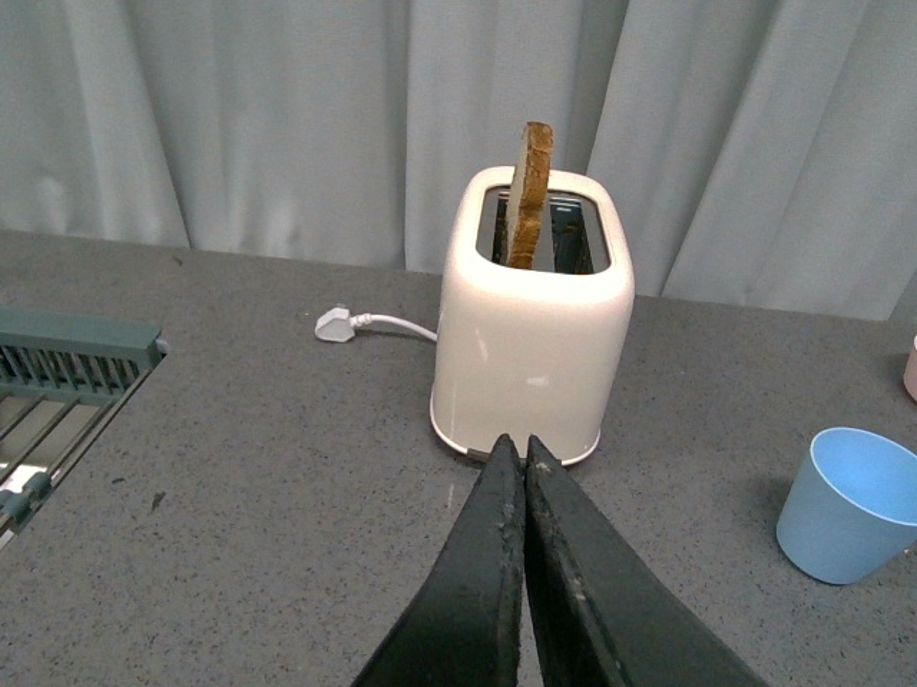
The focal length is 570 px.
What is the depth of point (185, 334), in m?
0.563
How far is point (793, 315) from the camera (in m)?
0.660
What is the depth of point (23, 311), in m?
0.556
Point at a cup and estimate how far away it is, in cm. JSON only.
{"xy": [848, 518], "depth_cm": 33.3}
